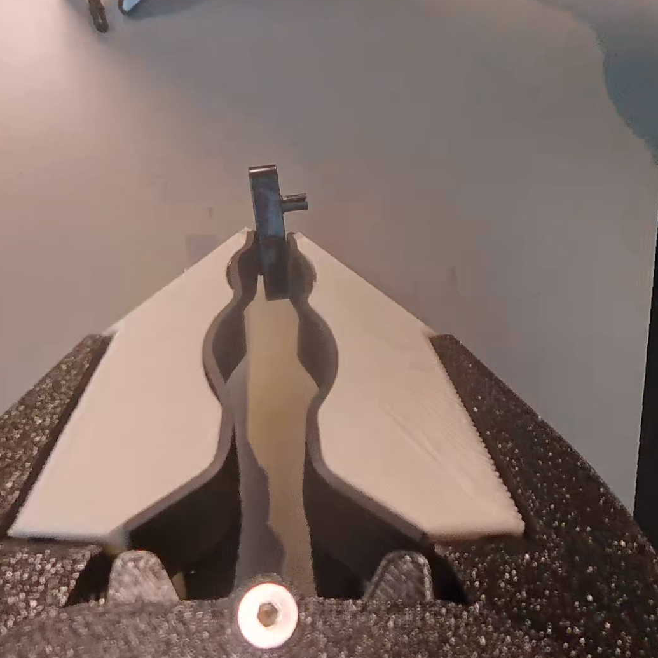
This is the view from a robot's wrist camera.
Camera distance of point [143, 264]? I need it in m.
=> 0.165
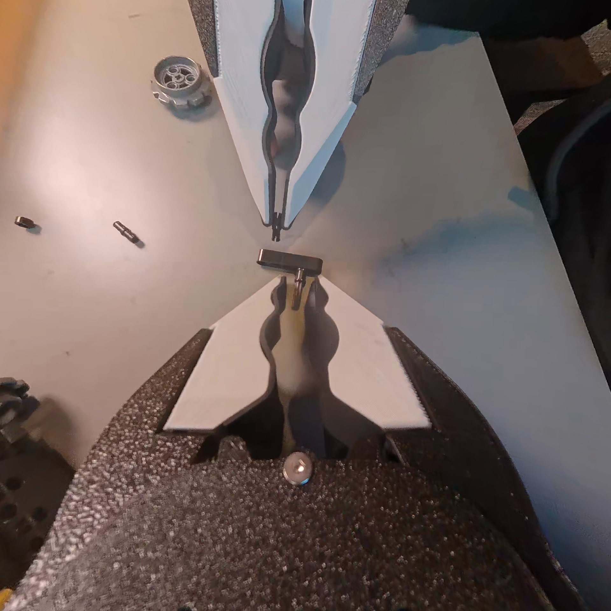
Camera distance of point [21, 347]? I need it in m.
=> 0.139
